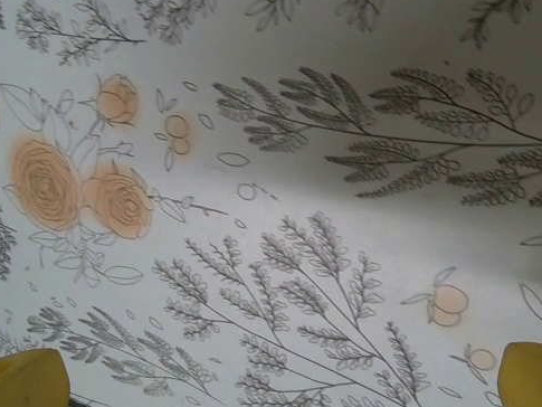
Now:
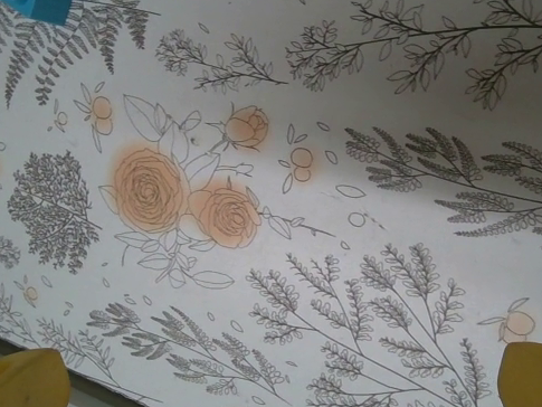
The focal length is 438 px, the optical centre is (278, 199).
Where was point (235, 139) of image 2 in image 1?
[109, 116]
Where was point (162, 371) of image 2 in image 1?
[101, 374]
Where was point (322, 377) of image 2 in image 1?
[248, 373]
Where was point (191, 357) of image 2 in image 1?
[123, 358]
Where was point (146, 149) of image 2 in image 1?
[33, 140]
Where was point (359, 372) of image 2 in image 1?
[284, 367]
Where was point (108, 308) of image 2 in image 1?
[41, 312]
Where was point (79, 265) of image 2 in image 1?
[7, 271]
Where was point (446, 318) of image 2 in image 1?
[364, 299]
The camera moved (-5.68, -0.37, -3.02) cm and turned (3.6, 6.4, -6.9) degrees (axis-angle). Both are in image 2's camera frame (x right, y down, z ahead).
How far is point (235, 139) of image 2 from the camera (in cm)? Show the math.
In image 1: (109, 116)
Lens distortion: small
Without the rotation = (109, 116) rotated by (-3.6, -6.4, 6.9) degrees = (63, 117)
Shift in x = 63 - 235 = -172 px
Pixels from centre = 63 - 278 = -215 px
Depth = (focal length * move right - pixels from centre * move ahead) / shift = (438 * (-5.68) - (-215) * (-3.02)) / (-172) = (-2487.84 - 649.3) / (-172) = -3137.14 / (-172) = 18.2 cm
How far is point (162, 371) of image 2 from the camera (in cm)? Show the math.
In image 1: (101, 374)
Lens distortion: small
Without the rotation = (101, 374) rotated by (-3.6, -6.4, 6.9) degrees = (12, 390)
Shift in x = 12 - 162 = -150 px
Pixels from centre = 12 - 278 = -266 px
Depth = (focal length * move right - pixels from centre * move ahead) / shift = (438 * (-5.68) - (-266) * (-3.02)) / (-150) = (-2487.84 - 803.32) / (-150) = -3291.16 / (-150) = 21.9 cm
